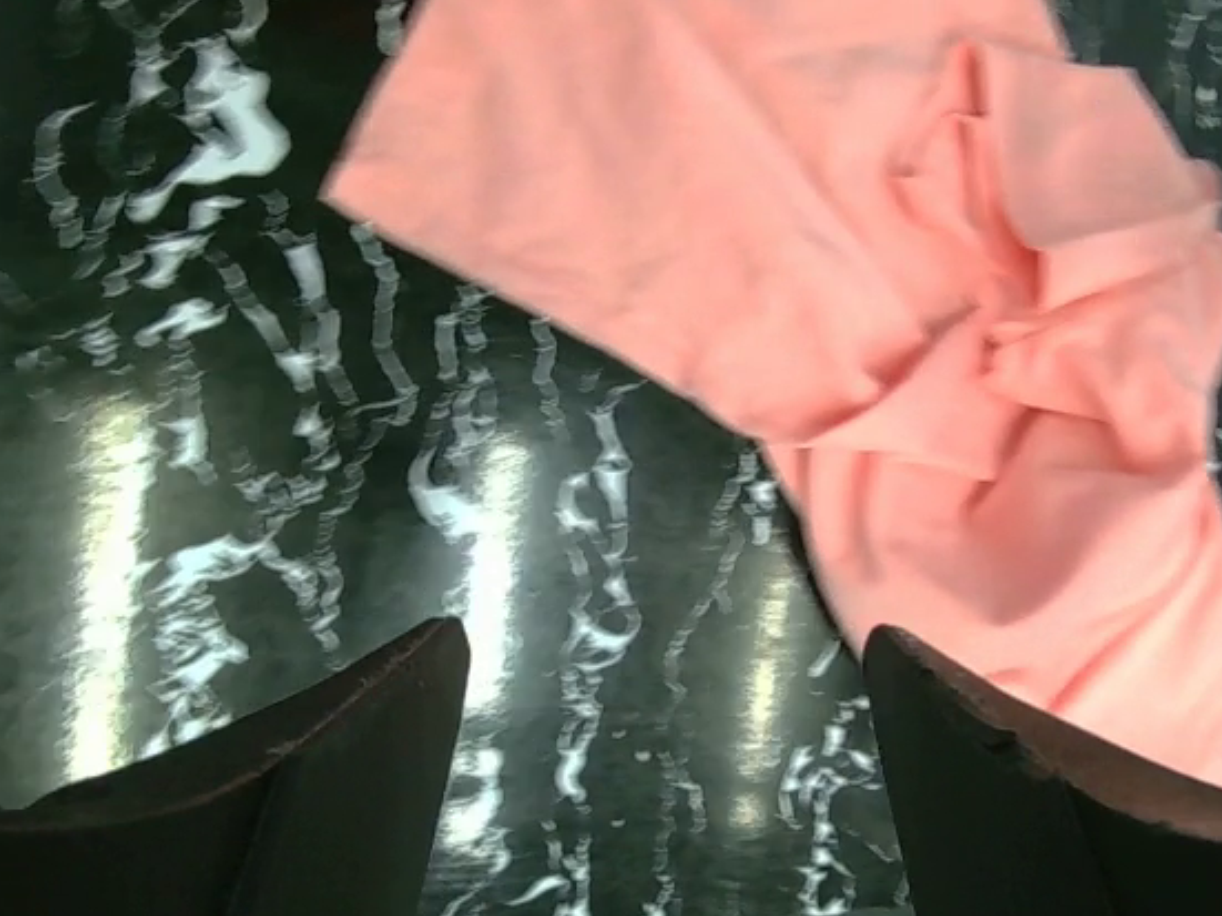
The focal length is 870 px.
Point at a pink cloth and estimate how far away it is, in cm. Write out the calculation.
Location: (919, 247)
Edges: (783, 484), (1127, 74)
Size in the image = √((1127 - 783)² + (484 - 74)²) = 535 px
Physical size ≈ 23.2 cm
Distance from the camera = focal length · physical size / size in the image = 870 · 23.2 / 535 = 37.7 cm
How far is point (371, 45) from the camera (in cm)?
27.8
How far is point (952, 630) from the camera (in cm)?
35.2
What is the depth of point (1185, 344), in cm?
36.1
